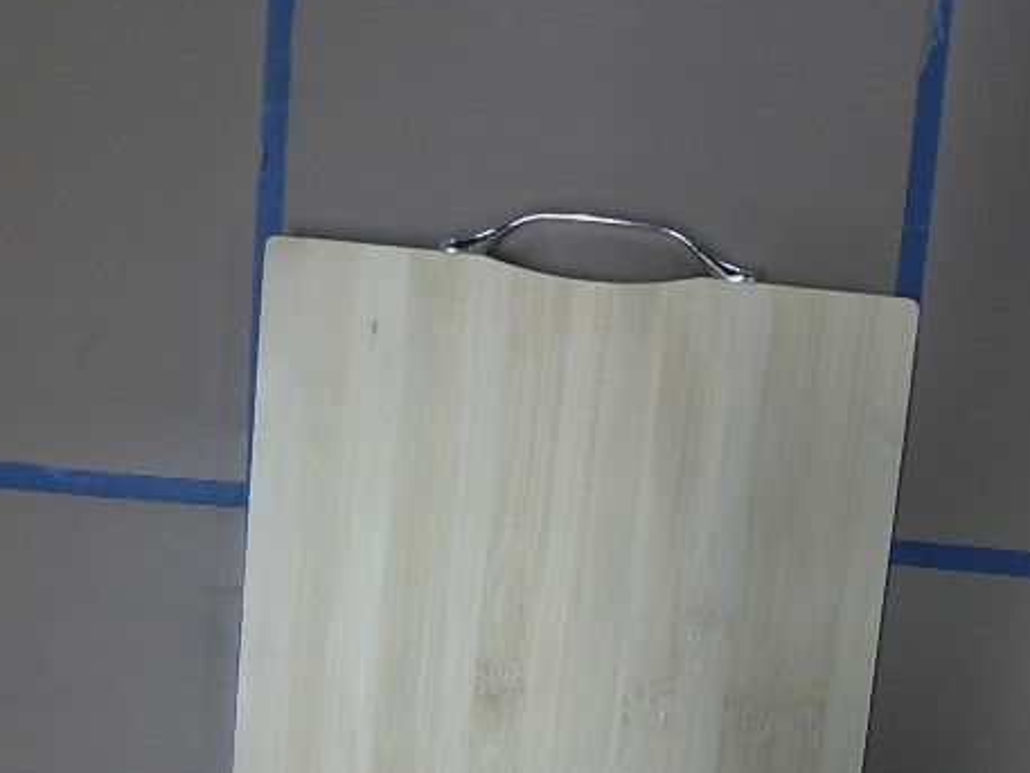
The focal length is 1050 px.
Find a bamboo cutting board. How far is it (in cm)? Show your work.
Position in the image: (584, 652)
Endpoints: (244, 619), (872, 686)
Span in pixels = sqrt((872 - 244)^2 + (686 - 619)^2) = 632 px
True span: about 24.2 cm
Depth = focal length * true span / span in pixels = 1050 * 24.2 / 632 = 40.2 cm
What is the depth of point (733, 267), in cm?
38.9
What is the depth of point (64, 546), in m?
0.411
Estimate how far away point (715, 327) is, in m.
0.386
